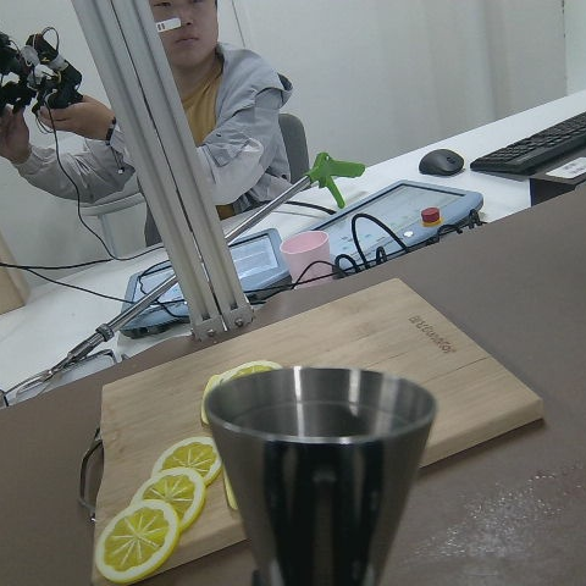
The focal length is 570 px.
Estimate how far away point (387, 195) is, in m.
1.048
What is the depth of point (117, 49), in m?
0.495
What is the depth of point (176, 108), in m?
0.533
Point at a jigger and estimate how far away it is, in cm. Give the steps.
Position in the image: (321, 446)
Edge pixels: (228, 476), (414, 476)
Size in pixels = 414 - 228 = 186 px
Real size ≈ 3.7 cm
Distance = focal length * real size / size in pixels = 570 * 3.7 / 186 = 11.3 cm
